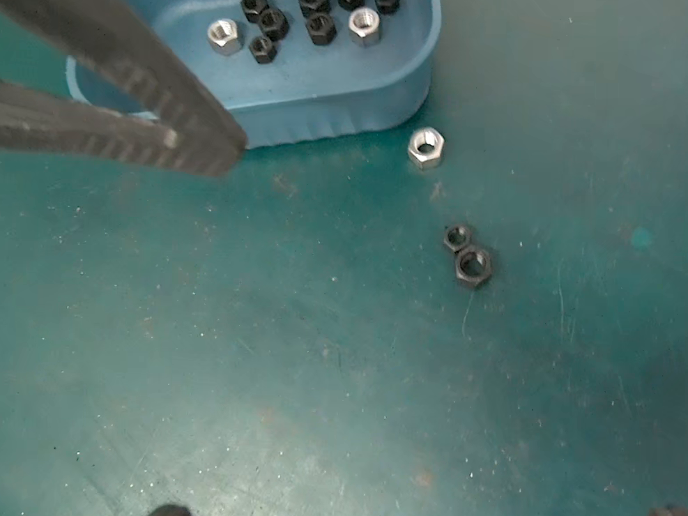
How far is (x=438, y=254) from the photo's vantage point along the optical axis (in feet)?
1.04

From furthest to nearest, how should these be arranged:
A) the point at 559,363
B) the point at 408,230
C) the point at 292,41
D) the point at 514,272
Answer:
the point at 292,41 > the point at 408,230 > the point at 514,272 > the point at 559,363

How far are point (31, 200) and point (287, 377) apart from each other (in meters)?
0.25

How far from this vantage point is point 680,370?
0.860ft

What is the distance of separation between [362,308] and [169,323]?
13.3cm

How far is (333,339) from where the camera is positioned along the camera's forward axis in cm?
31.2

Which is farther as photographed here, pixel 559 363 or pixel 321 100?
pixel 321 100

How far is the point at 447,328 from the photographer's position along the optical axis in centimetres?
30.0

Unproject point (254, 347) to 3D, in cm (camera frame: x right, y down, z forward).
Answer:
(-5.6, 5.5, 32.0)

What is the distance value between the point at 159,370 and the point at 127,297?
5.8 centimetres

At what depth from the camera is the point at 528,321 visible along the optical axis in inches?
11.46

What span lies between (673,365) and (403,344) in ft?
0.55

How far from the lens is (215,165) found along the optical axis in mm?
123

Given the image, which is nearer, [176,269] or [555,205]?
[555,205]

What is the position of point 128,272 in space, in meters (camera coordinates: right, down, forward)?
(-0.150, 0.010, 0.358)

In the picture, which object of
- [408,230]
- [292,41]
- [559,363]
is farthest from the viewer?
[292,41]

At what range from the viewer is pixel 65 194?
392mm

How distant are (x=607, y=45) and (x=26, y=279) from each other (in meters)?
0.47

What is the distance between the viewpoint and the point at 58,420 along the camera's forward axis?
0.33m

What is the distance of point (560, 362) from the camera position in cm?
27.8

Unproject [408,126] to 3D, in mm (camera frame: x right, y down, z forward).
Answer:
(52, -94, 358)

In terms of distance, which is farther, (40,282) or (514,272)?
(40,282)

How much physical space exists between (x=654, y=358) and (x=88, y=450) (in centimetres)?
36.0
